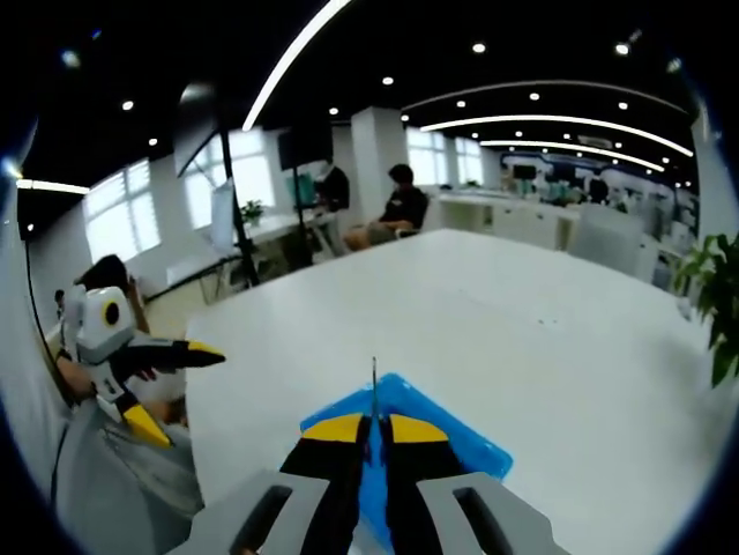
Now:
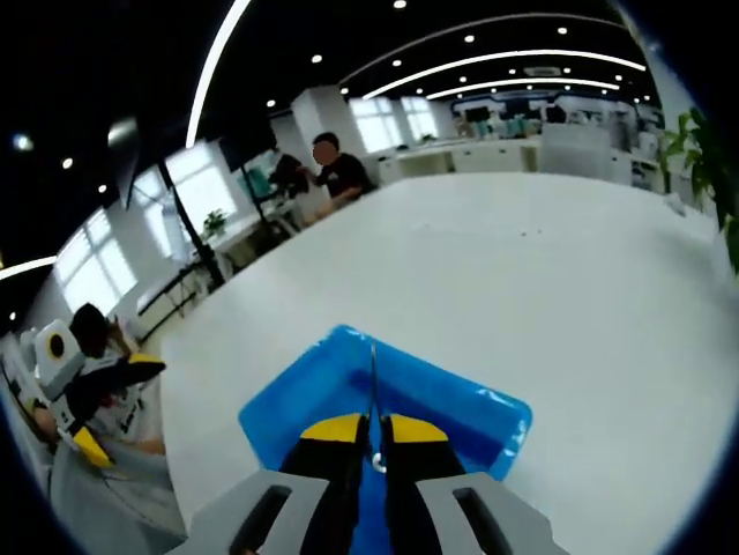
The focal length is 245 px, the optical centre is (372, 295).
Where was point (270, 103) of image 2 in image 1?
[333, 111]
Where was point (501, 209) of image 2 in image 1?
[526, 289]
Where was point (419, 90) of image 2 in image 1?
[475, 135]
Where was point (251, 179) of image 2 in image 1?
[300, 183]
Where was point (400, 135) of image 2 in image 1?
[446, 175]
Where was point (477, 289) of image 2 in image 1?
[490, 361]
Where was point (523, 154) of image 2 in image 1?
[559, 225]
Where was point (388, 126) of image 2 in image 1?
[437, 163]
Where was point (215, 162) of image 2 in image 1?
[266, 152]
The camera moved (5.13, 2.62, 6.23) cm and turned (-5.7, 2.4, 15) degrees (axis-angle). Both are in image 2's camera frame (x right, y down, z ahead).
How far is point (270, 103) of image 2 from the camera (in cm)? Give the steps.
In image 1: (333, 111)
Lens distortion: too large to triangulate
Depth by eye ~ 283.3 cm
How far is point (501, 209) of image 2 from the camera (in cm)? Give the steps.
In image 1: (526, 289)
Lens distortion: too large to triangulate
Depth by eye ~ 45.9 cm
